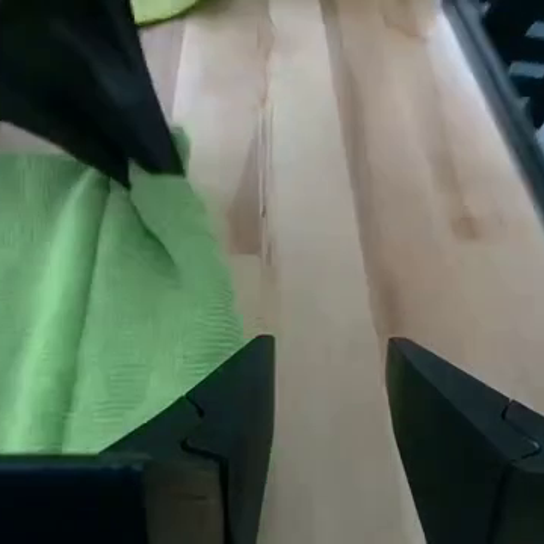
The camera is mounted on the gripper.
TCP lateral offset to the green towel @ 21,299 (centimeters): left: 10.5
